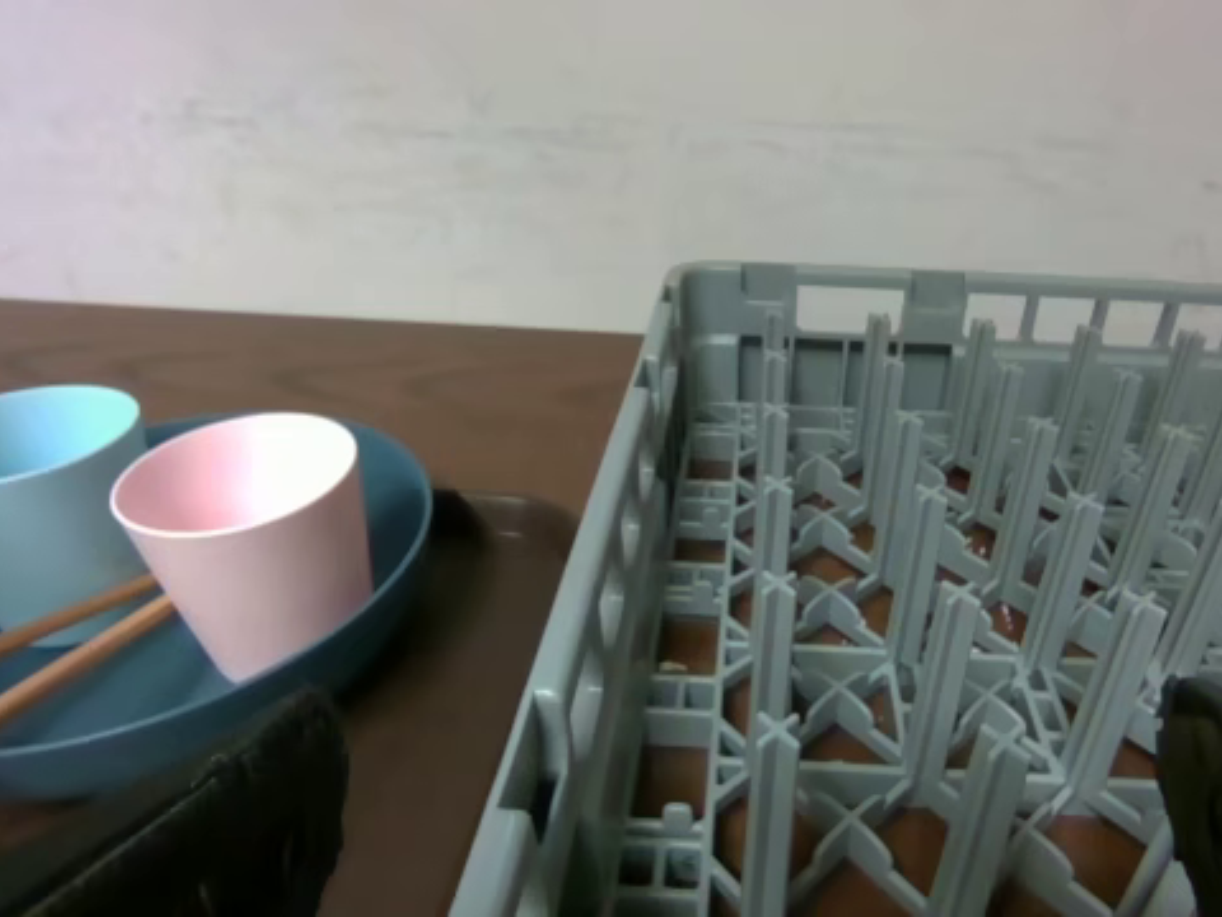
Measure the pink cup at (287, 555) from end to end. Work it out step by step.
Actual size ≈ 8.9 cm
Endpoints: (202, 428), (335, 627)
Apparent size = √((335 - 202)² + (627 - 428)²) = 239 px
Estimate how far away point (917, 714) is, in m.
0.270
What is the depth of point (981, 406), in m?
0.447
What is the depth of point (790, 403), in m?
0.461
